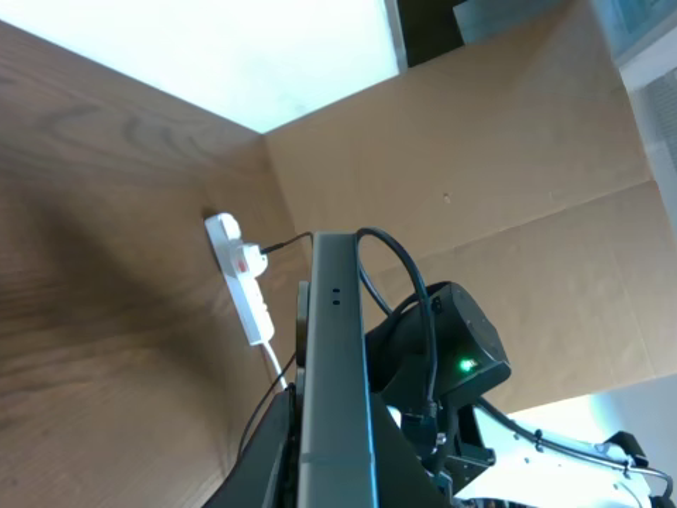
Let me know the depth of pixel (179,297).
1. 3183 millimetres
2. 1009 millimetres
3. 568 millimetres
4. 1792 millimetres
3. 568 millimetres
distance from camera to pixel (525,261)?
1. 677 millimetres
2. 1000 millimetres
2. 1000 millimetres
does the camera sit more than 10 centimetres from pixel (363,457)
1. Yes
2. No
2. No
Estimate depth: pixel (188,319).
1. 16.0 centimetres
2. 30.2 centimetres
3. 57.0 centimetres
3. 57.0 centimetres
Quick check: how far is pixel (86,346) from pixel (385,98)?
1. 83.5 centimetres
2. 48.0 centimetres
1. 83.5 centimetres
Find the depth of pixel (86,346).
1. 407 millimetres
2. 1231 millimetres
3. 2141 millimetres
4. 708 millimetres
1. 407 millimetres
